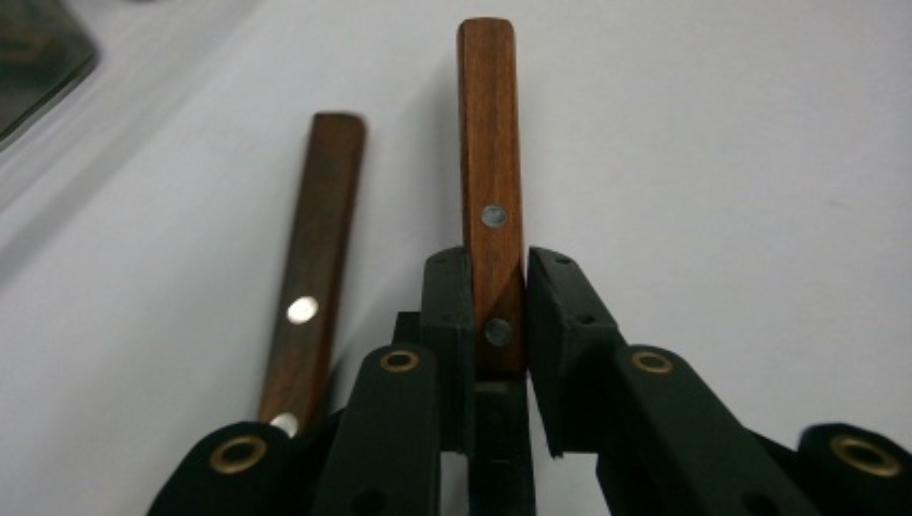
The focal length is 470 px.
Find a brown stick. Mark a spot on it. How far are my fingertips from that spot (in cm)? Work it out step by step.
Where the fingertips would meet: at (495, 288), depth ~ 11.4 cm
Brown stick: at (491, 205), depth ~ 9.3 cm
Forward = object depth - fingertip depth = 9.3 - 11.4 = -2.1 cm
Right of the fingertips ~ -0.3 cm
Down from the fingertips ~ -1.8 cm
Straight-line distance = sqrt(forward**2 + right**2 + down**2) = sqrt((-2.1)**2 + (-0.3)**2 + (-1.8)**2) = 2.8 cm
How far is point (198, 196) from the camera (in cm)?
13.1
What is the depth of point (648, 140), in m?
0.151
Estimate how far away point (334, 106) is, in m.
0.147
